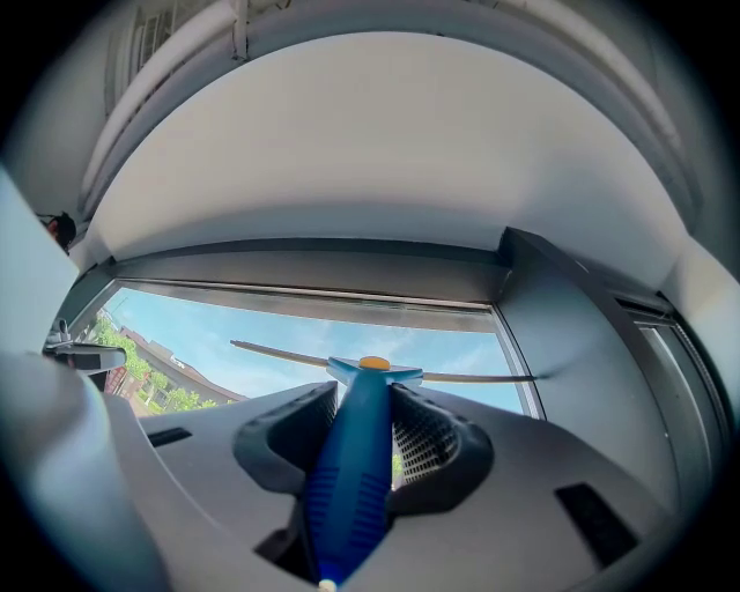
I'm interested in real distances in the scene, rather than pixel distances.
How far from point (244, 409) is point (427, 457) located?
82 millimetres

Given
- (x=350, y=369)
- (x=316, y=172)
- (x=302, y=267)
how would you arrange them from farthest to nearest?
(x=302, y=267), (x=316, y=172), (x=350, y=369)

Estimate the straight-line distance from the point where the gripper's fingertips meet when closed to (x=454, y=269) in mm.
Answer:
206

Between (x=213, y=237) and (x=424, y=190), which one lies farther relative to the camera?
(x=213, y=237)

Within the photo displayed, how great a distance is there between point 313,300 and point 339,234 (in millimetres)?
118

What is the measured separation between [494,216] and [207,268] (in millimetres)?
538

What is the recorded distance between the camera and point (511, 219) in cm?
21.0

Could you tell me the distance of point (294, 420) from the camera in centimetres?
6.0

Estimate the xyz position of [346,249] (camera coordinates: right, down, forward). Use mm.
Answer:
(-31, -73, 246)

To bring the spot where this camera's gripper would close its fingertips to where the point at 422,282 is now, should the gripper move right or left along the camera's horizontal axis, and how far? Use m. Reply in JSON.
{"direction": "right", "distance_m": 0.089}

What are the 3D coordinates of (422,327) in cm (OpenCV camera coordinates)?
(9.6, 5.0, 29.4)

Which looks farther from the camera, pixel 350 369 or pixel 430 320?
pixel 430 320

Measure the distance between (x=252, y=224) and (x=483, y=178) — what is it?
37.9 centimetres

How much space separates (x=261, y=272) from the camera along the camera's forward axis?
275 millimetres

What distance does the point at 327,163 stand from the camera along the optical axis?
19.9 cm

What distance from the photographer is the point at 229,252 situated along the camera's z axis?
260 millimetres

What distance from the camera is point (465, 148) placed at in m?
0.16

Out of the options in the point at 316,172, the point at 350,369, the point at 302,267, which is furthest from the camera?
the point at 302,267

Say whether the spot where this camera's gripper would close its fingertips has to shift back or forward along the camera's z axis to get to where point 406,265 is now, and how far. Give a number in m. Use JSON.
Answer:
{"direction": "forward", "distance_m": 0.132}

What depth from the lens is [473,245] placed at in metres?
0.25

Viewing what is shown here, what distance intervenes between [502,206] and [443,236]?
103mm

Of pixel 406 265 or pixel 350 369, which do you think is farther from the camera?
pixel 406 265

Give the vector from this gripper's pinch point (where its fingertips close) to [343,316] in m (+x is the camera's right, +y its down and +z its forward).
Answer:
(-0.035, -0.023, 0.199)

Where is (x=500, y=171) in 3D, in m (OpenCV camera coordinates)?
(0.181, -0.175, 0.171)

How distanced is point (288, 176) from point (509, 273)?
36.0cm

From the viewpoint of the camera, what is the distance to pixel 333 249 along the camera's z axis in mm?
245

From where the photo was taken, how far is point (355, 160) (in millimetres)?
194
